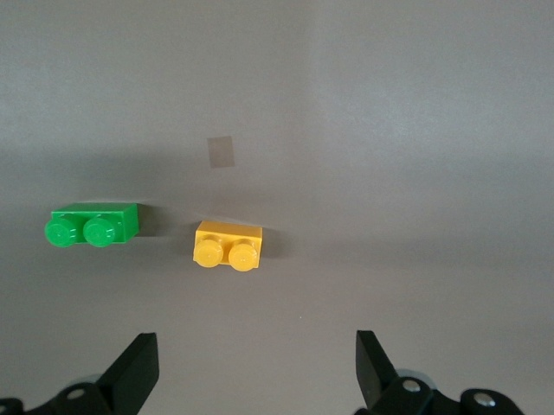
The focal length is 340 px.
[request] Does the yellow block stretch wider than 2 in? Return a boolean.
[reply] False
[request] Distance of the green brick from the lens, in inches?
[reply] The estimated depth of the green brick from the camera is 11 in.
